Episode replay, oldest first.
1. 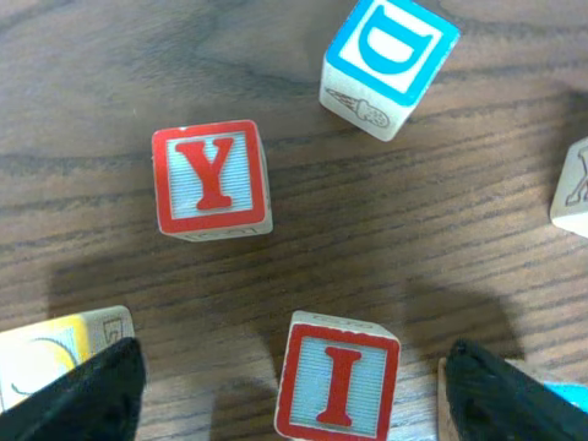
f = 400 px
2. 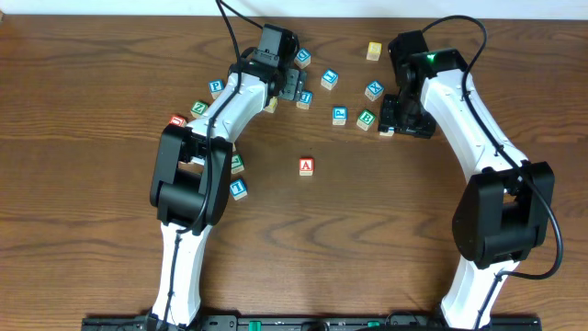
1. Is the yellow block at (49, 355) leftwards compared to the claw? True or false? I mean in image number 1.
true
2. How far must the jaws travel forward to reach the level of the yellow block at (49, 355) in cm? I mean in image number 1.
0.8
